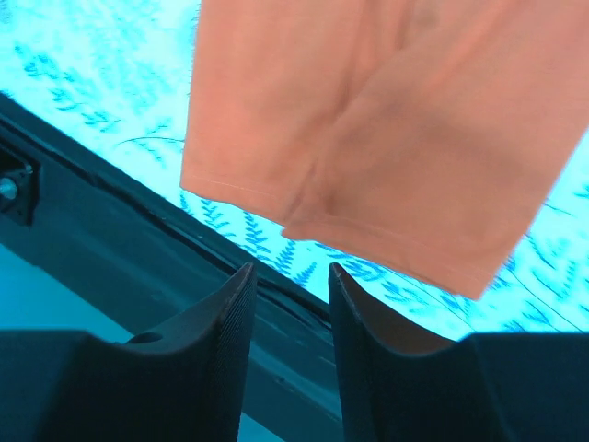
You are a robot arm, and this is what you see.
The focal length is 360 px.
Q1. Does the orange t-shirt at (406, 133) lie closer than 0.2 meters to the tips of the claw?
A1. yes

